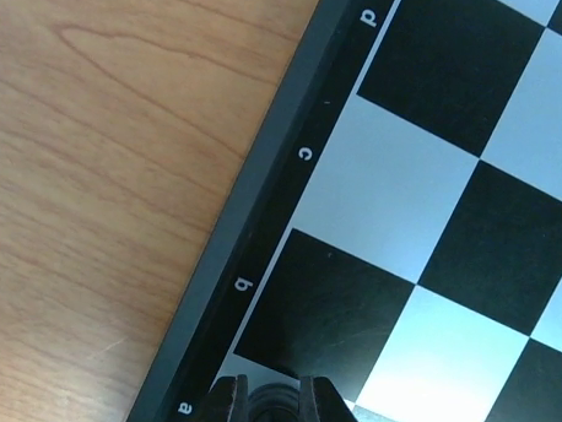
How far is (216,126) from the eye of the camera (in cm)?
11.8

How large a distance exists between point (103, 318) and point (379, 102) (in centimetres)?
8.4

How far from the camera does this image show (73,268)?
0.117 metres

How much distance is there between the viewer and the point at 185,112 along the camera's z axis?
117 millimetres

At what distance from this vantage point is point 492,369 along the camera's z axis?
11.3 cm

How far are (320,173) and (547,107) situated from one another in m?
0.053

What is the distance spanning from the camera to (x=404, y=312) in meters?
0.110

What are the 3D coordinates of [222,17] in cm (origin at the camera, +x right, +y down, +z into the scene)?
(-1.4, -4.6, 11.6)

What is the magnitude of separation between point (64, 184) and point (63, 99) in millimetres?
20

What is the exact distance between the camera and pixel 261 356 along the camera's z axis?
0.107 m

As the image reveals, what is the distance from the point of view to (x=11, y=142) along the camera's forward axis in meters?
0.113

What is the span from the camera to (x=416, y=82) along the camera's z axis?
10.5cm

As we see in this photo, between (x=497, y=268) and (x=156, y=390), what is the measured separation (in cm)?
8.3

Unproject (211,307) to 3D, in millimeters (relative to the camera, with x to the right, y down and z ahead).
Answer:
(-15, 21, 105)

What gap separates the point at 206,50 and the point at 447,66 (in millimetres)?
55

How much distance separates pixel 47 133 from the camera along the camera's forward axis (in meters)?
0.114

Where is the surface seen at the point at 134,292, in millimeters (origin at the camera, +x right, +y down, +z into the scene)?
(-37, 21, 119)

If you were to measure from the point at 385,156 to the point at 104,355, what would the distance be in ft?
0.277
